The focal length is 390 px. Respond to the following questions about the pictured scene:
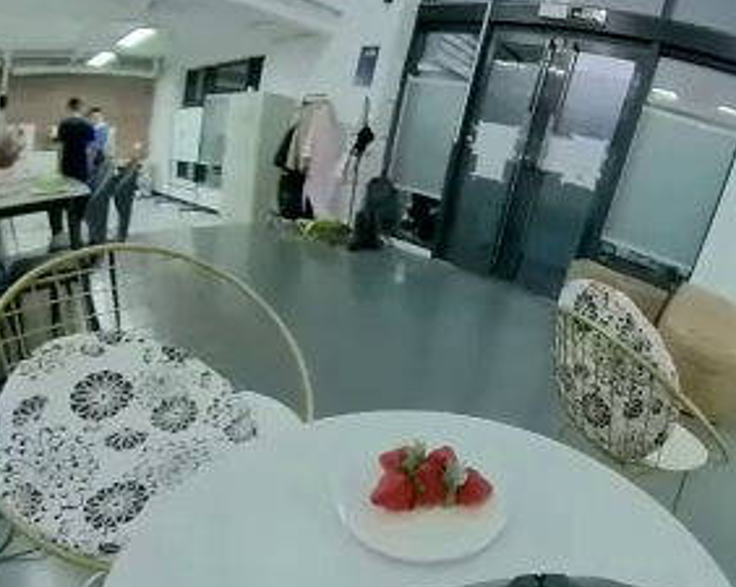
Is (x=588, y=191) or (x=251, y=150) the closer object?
(x=588, y=191)

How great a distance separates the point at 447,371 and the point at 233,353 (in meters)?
1.205

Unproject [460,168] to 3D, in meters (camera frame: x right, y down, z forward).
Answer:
(0.888, -1.323, 4.104)

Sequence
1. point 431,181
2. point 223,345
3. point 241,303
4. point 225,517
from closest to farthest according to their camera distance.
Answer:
point 225,517 < point 223,345 < point 241,303 < point 431,181

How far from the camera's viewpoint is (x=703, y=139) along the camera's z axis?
8.251 feet

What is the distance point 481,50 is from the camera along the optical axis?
3.815 meters

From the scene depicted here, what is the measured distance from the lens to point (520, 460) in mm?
386

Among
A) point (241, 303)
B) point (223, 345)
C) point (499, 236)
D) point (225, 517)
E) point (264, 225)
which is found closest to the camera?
point (225, 517)

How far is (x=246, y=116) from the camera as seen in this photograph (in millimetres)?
5185

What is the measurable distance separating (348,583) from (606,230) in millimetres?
3685

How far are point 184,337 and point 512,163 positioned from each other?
10.239ft

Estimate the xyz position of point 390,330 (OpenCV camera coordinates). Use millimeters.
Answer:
(140, 238, 2696)

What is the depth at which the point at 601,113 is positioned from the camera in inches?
122.08

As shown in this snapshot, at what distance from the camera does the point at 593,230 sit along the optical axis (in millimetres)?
3226

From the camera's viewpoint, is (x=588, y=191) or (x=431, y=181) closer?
(x=588, y=191)

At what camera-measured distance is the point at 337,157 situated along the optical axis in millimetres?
4460

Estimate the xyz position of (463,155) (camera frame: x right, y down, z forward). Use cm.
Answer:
(90.0, -145.4, 407.0)

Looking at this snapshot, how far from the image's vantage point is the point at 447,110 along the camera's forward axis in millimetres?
4165

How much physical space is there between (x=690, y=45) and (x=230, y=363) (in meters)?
4.124

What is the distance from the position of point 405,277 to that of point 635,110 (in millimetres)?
2562

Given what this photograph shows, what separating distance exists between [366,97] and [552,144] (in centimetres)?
204.8

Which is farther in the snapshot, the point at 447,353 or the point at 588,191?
the point at 588,191

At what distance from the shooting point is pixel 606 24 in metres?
2.926
